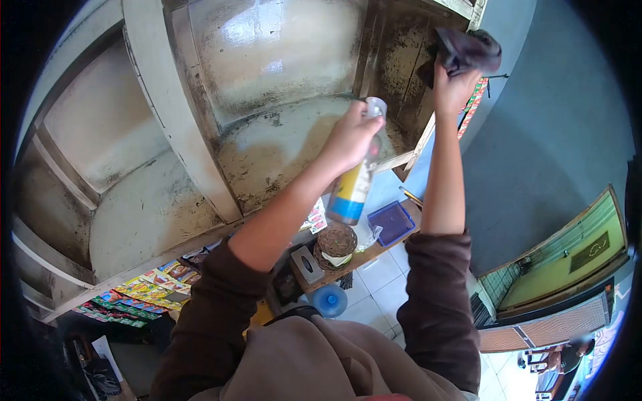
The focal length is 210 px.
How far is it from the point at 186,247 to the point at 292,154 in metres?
0.250

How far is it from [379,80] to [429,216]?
1.184 feet

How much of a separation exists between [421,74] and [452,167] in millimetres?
173

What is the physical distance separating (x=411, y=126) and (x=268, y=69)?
0.327m

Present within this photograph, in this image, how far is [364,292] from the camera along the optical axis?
1836 millimetres

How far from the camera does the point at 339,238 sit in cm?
131.9

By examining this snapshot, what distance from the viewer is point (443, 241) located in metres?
0.256

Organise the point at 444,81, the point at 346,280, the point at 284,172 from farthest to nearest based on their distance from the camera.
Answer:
the point at 346,280 → the point at 284,172 → the point at 444,81

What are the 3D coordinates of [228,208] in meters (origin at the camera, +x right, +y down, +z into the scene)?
(-0.135, 0.002, 0.261)

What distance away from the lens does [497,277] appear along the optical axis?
201.4cm

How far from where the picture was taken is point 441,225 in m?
0.274

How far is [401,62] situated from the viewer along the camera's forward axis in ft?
1.115

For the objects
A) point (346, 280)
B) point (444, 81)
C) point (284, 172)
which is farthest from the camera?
point (346, 280)

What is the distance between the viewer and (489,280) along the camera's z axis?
76.60 inches

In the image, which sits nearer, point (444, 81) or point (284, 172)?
point (444, 81)

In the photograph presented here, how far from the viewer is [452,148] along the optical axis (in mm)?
267

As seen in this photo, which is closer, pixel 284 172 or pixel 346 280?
pixel 284 172

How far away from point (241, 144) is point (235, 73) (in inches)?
5.95

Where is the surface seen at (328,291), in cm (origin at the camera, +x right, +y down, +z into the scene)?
(1.8, 65.0, 148.7)

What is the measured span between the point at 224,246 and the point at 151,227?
0.179 metres

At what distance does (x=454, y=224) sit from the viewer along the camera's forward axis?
10.56 inches

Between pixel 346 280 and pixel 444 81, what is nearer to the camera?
pixel 444 81

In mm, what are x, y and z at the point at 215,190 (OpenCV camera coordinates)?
(-136, -20, 225)
